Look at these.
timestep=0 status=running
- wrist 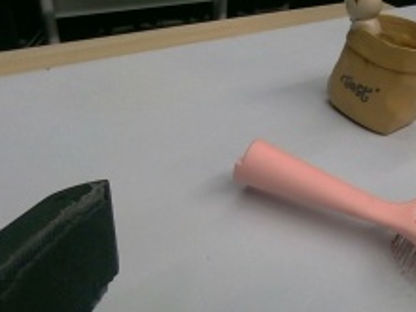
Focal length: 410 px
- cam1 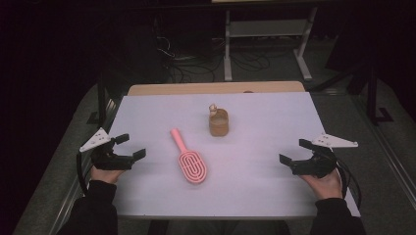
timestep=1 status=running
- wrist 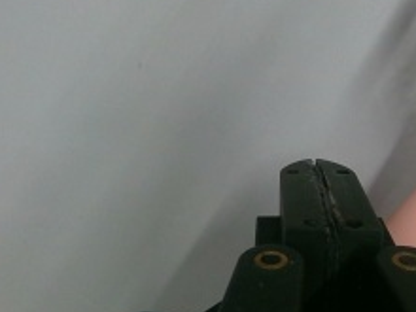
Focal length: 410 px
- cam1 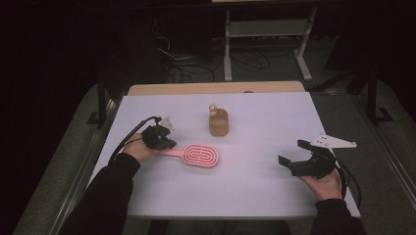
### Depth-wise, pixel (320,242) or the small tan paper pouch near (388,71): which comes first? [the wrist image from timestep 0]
pixel (320,242)

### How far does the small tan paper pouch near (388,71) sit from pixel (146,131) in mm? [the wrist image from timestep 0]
190

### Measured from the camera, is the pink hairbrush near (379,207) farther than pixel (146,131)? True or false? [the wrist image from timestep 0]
false

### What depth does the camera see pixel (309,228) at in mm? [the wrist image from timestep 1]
74

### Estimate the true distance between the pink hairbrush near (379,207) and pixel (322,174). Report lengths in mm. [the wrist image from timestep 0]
39

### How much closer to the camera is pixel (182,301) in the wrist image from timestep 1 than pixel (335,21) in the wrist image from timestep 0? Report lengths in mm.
425

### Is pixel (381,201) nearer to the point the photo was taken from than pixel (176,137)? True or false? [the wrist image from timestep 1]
true

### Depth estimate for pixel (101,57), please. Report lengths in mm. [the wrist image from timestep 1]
155

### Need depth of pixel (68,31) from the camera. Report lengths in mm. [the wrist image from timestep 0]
1816

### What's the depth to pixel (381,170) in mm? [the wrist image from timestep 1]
123

